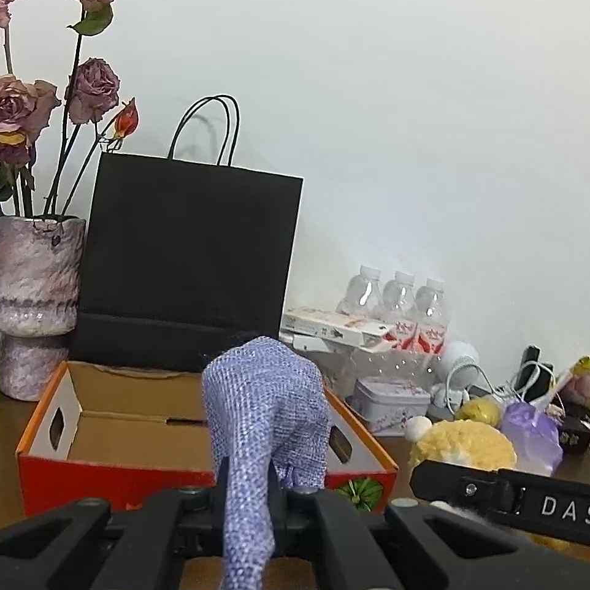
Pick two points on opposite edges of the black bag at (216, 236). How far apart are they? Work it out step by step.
Actual size ≈ 24.9 cm
Opposite edges: (90, 218), (291, 248)
Size in pixels = √((291 − 90)² + (248 − 218)²) = 203 px
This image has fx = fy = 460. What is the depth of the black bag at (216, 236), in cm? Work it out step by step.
Depth = focal length × actual size / size in pixels = 460 × 24.9 / 203 = 56.4 cm
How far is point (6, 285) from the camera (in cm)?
49.7
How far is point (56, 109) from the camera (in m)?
0.55
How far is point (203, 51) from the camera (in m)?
0.56
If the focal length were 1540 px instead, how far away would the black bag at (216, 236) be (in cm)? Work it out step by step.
Depth = focal length × actual size / size in pixels = 1540 × 24.9 / 203 = 188.9 cm
